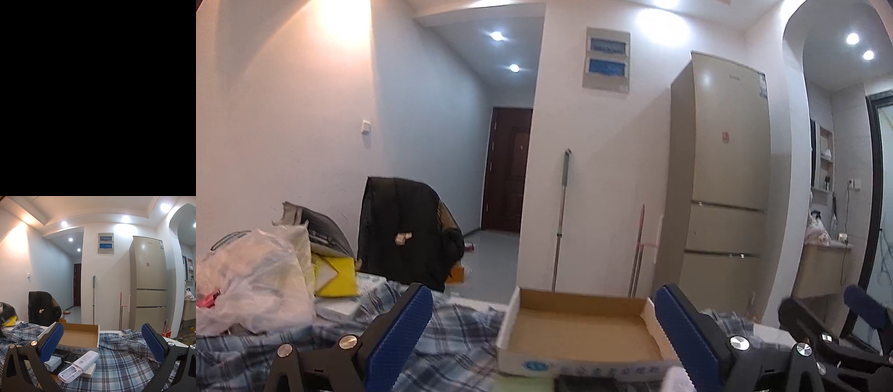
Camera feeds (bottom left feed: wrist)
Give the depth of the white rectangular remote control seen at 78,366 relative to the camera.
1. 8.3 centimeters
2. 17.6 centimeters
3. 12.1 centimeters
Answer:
2. 17.6 centimeters
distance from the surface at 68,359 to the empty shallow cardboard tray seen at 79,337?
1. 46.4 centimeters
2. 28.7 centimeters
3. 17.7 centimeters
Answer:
3. 17.7 centimeters
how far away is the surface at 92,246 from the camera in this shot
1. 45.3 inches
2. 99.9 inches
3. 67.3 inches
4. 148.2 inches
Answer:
3. 67.3 inches
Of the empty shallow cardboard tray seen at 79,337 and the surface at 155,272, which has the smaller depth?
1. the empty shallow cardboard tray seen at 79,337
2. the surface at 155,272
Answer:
1. the empty shallow cardboard tray seen at 79,337
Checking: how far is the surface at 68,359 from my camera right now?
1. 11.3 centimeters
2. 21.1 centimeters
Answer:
2. 21.1 centimeters
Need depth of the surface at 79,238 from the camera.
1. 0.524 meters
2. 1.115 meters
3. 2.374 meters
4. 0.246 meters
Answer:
3. 2.374 meters
